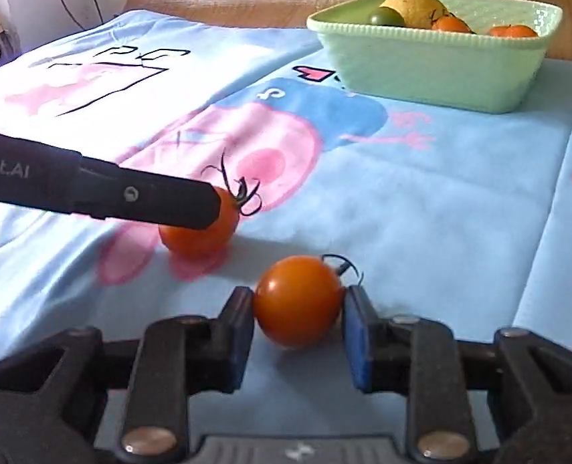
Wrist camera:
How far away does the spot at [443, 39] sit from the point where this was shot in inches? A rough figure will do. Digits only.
11
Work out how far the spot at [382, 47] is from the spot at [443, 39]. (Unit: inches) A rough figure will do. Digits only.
2
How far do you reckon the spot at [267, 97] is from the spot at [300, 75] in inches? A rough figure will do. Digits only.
2
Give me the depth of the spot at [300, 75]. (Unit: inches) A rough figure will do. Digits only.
15
